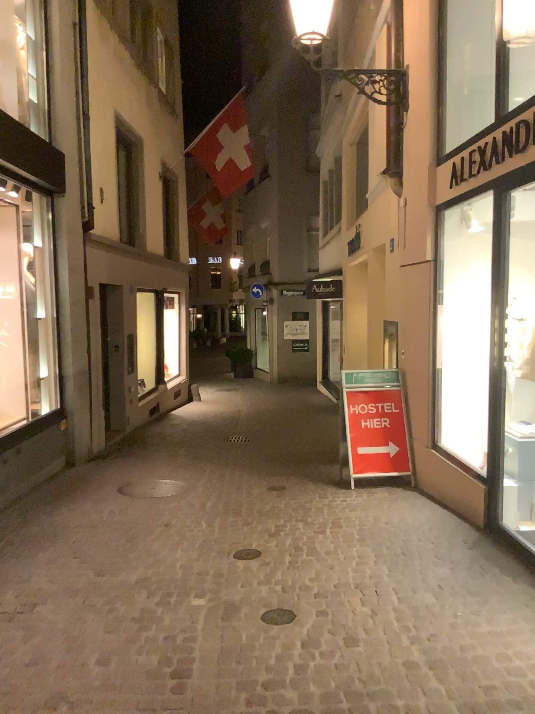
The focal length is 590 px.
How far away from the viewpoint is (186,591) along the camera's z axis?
140 inches

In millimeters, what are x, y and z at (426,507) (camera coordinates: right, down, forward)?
(1337, 1323, 4953)

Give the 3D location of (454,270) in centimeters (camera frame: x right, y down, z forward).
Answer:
(146, -61, 460)

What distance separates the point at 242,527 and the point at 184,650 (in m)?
1.81

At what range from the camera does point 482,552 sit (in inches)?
155

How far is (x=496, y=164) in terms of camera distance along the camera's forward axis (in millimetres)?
4055

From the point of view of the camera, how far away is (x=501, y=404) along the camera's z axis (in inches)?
163

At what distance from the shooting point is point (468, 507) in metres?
4.47

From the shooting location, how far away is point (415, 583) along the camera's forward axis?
3557mm

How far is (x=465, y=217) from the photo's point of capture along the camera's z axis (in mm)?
4441

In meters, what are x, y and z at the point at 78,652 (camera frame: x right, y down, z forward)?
(-0.91, 1.47, 2.87)

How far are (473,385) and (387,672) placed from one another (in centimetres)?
232

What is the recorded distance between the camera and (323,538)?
4.38 meters

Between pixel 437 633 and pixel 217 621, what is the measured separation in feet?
3.74

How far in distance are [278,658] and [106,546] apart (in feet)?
6.31

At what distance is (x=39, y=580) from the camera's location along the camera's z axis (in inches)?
146
